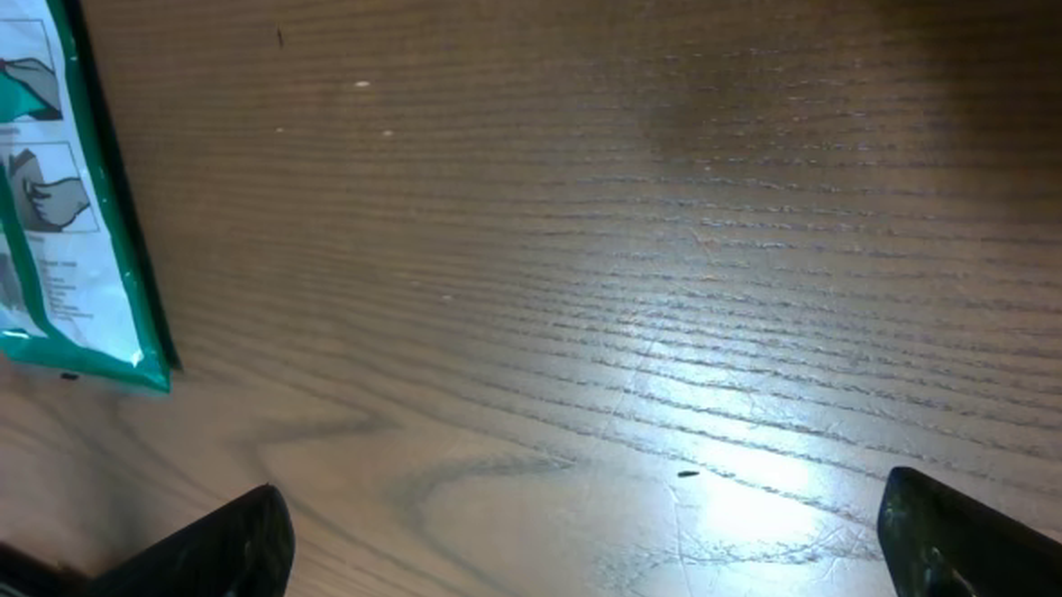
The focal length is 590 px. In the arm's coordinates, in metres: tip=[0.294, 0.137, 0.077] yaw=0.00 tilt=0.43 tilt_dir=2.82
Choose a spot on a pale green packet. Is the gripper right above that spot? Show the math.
Pale green packet: at (78, 325)
Going straight down, the gripper lands at: (694, 351)
Offset right in the picture ≈ -0.297 m
Offset up in the picture ≈ -0.028 m (measured in the arm's xy plane; from this camera angle, the point appears above the landing spot)
Picture right, in the arm's axes = (cos(yaw), sin(yaw)) = (cos(0.00), sin(0.00)) = (1.000, 0.000)
Picture up, in the arm's axes = (-sin(yaw), cos(yaw)) = (0.000, 1.000)
Move = offset right * picture right + offset up * picture up = -0.297 * (1.000, 0.000) + (-0.028) * (0.000, 1.000) = (-0.297, -0.028) m
Goal = tip + move = (0.294, 0.137) + (-0.297, -0.028) = (-0.003, 0.109) m
Length of the move = sqrt((-0.297)^2 + (-0.028)^2) = 0.298 m
Lined up (within 0.02 m)? 0.298 >= 0.02, so no
